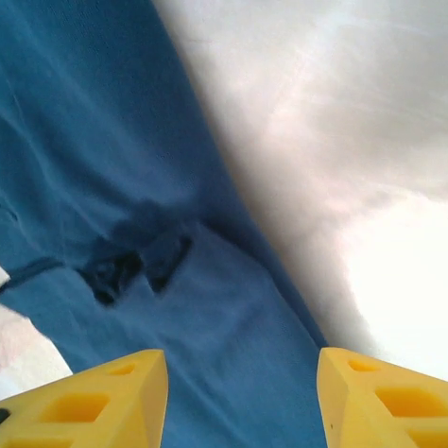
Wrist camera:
Q: From the wrist camera view, how far is the navy t-shirt at (107, 142) from the fingertips? (in meters)
A: about 0.098 m
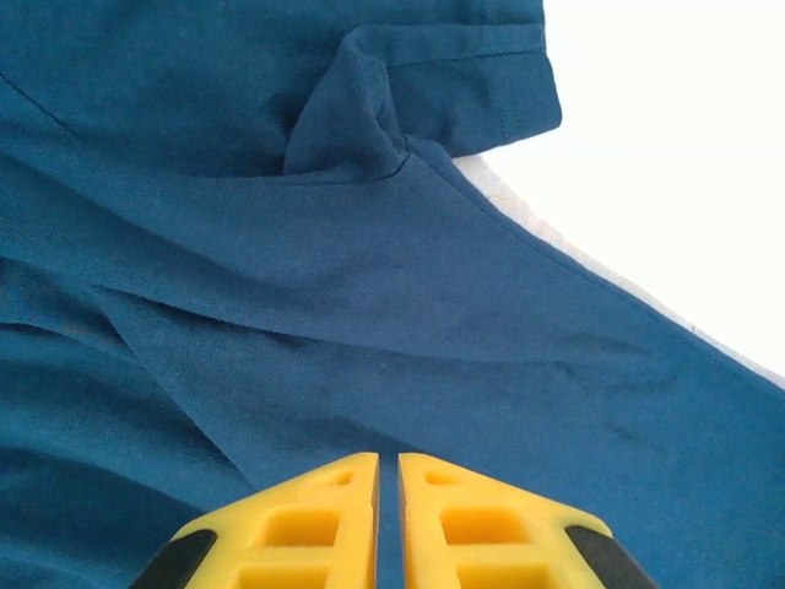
Q: From the wrist camera view, how far is the navy t-shirt at (368, 295) from the fingertips? (in meters)
A: about 0.091 m
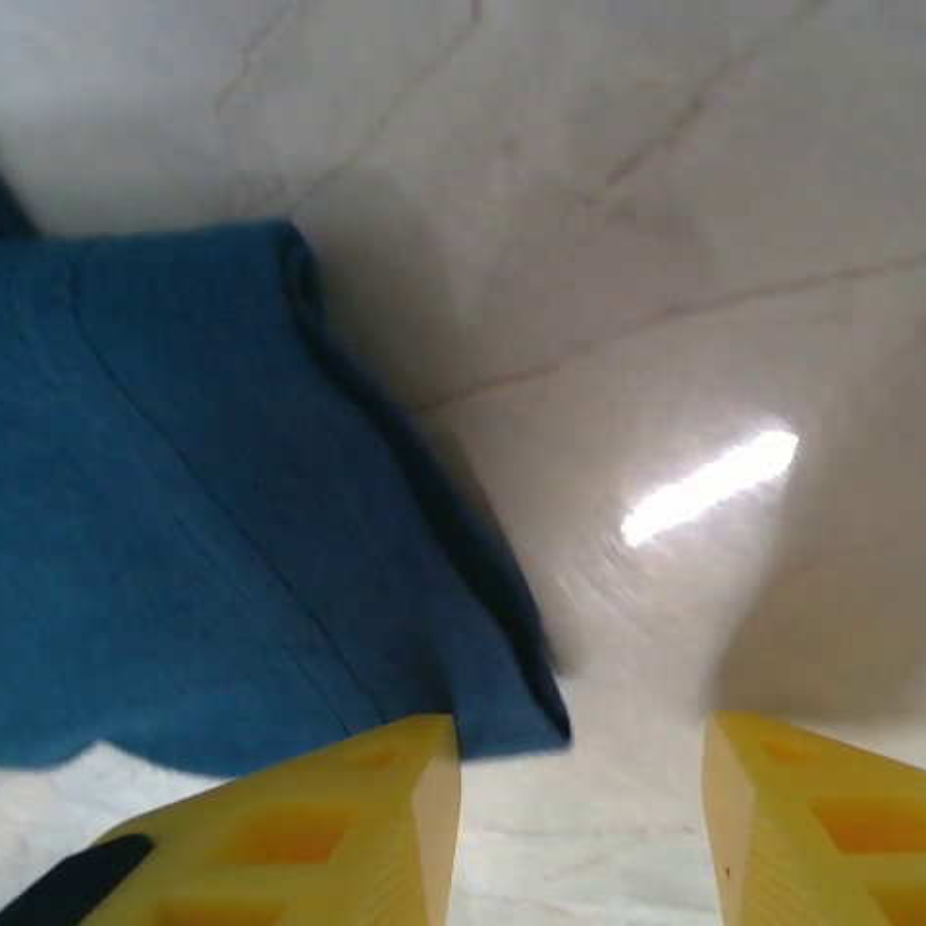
Q: From the wrist camera view, how far is the navy t-shirt at (170, 541) from the fingertips? (in meters)
A: about 0.054 m
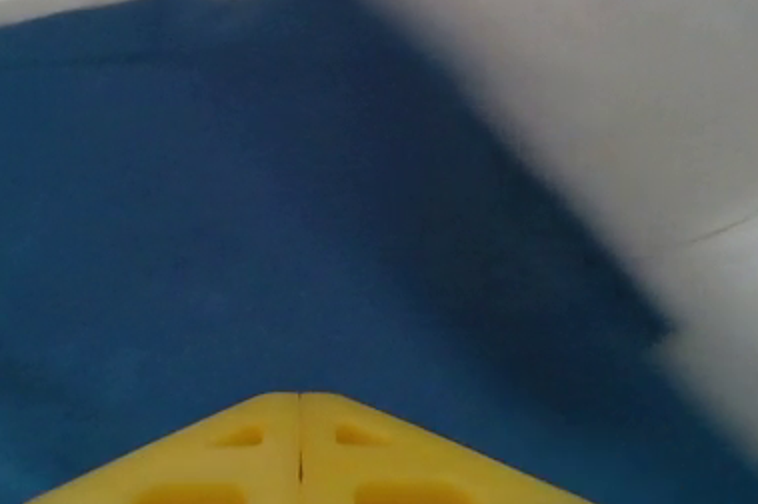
Q: From the wrist camera view, how far is the navy cloth at (57, 221) from the fingertips? (in meters)
A: about 0.084 m
